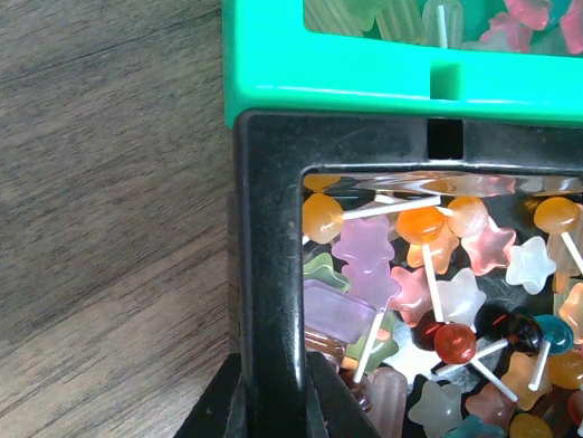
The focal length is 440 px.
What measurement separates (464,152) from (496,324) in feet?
0.374

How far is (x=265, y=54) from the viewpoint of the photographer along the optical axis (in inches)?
2.64

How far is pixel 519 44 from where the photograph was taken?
16.6 cm

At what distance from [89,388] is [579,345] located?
0.179m

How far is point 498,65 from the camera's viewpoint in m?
0.078

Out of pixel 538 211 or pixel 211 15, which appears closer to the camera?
pixel 211 15

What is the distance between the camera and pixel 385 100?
0.073 metres

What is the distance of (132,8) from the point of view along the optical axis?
0.133 m

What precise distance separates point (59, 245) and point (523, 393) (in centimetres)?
17.3

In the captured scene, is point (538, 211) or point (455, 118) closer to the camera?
point (455, 118)

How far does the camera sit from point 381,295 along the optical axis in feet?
0.496

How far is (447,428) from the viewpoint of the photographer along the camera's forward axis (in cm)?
16.3

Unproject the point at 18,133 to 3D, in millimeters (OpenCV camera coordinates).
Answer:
(-80, -25, 124)

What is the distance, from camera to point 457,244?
0.160 metres

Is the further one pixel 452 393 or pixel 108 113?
pixel 452 393

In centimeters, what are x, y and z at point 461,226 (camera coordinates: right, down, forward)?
(6.1, 0.3, 15.9)

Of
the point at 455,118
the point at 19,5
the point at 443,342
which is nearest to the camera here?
the point at 455,118

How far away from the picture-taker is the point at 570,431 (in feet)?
0.552

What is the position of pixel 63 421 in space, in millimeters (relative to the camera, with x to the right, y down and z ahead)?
(-69, 61, 128)

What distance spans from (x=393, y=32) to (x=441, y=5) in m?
0.025

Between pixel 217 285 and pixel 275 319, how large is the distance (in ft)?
0.242

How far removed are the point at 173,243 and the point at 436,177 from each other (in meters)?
0.084

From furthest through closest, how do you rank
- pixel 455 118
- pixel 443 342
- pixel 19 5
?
pixel 443 342, pixel 19 5, pixel 455 118
